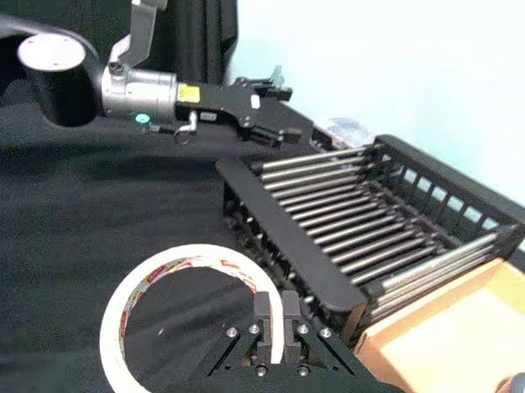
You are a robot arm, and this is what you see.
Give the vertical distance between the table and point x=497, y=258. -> 43 mm
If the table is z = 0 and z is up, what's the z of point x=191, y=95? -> 139 mm
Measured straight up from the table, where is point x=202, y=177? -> 0 mm
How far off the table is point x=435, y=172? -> 86 mm
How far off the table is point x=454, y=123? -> 115 mm
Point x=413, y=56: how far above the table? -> 184 mm
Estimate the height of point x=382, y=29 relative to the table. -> 210 mm
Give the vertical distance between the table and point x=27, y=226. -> 0 mm
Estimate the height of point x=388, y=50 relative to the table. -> 183 mm
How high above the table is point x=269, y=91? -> 137 mm
